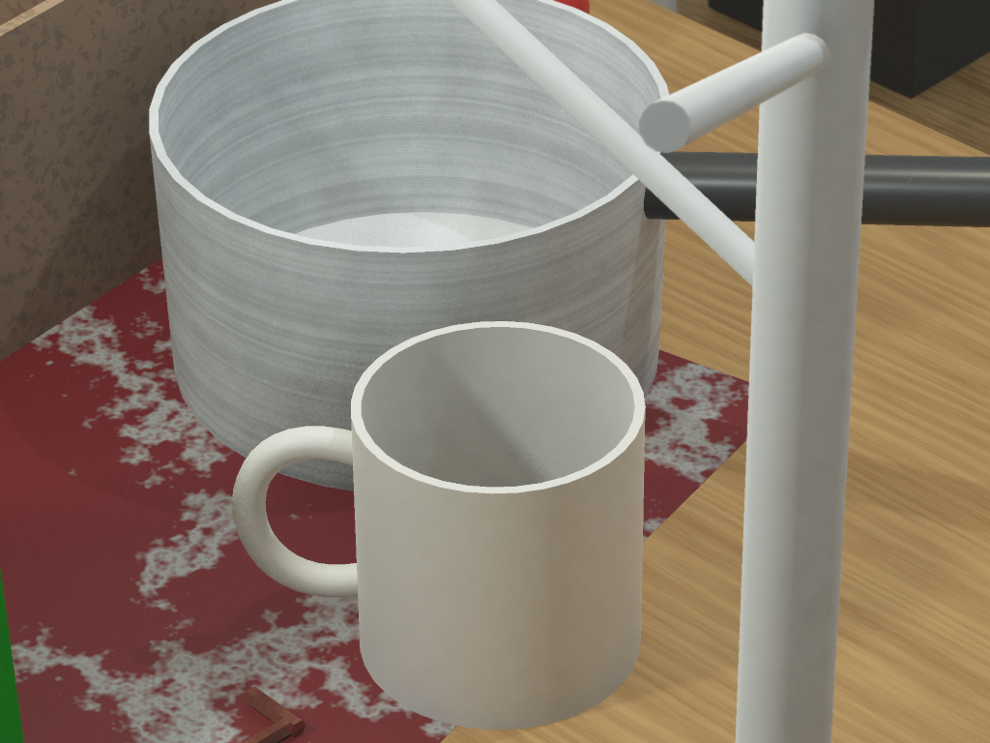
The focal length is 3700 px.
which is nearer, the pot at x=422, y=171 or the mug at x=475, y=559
The mug.
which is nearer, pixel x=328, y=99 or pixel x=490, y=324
Pixel x=490, y=324.
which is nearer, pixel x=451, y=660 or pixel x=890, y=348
Pixel x=451, y=660.
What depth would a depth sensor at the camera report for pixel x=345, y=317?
4ft.
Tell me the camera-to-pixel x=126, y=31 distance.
4ft.
